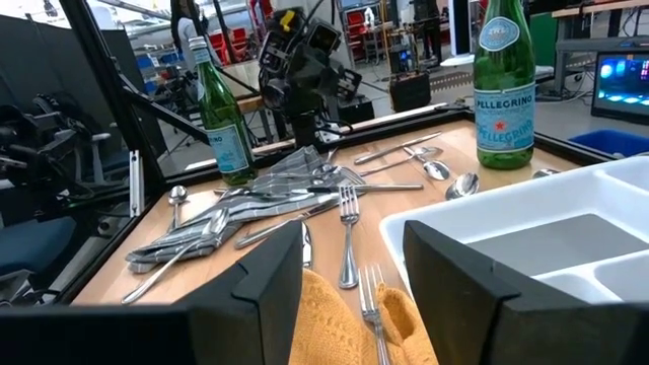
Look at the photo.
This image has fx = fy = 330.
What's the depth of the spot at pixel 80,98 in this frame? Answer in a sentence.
Along the camera's viewing axis, the spot at pixel 80,98 is 2.82m out.

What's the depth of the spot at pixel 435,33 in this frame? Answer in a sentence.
Along the camera's viewing axis, the spot at pixel 435,33 is 4.32m out.

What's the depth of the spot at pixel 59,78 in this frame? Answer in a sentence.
Along the camera's viewing axis, the spot at pixel 59,78 is 2.62m out.

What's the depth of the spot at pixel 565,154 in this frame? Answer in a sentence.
Along the camera's viewing axis, the spot at pixel 565,154 is 0.48m out.

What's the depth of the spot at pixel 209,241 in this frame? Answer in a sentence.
Along the camera's viewing axis, the spot at pixel 209,241 is 0.44m out.

